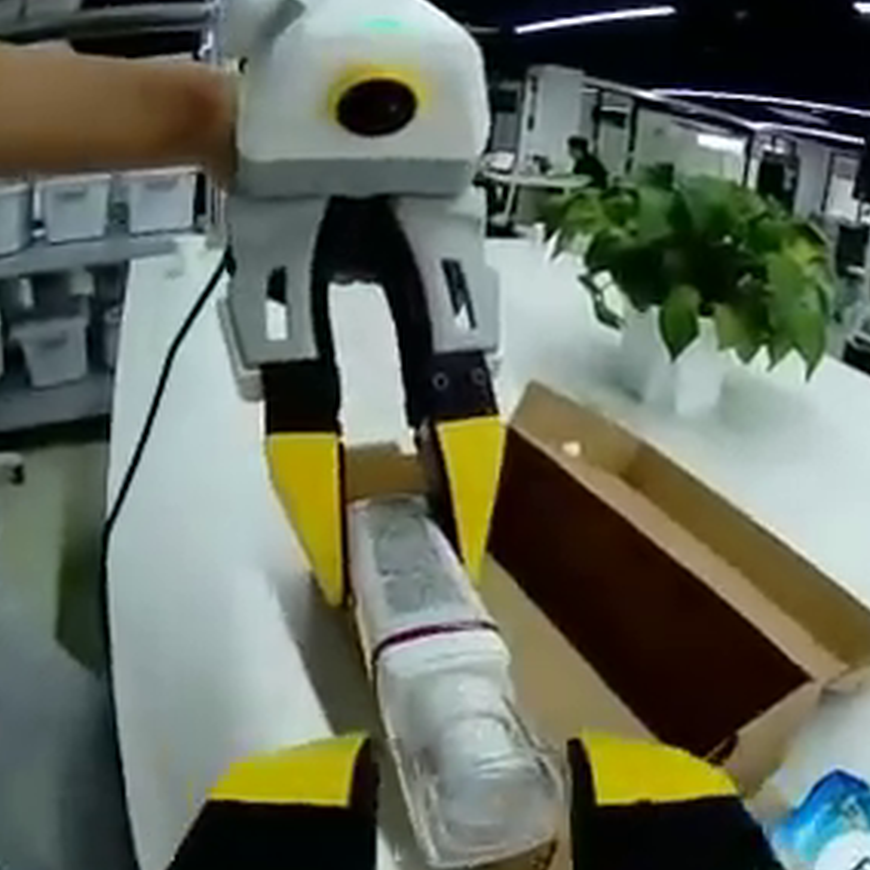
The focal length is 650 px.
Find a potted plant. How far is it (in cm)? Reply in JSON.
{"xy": [703, 271], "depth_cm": 65.2}
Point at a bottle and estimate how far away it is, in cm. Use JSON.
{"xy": [485, 791], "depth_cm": 9.6}
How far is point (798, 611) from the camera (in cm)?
41.3
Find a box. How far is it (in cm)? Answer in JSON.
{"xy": [657, 614], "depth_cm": 34.8}
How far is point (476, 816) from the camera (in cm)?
9.6
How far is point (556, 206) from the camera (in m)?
0.73
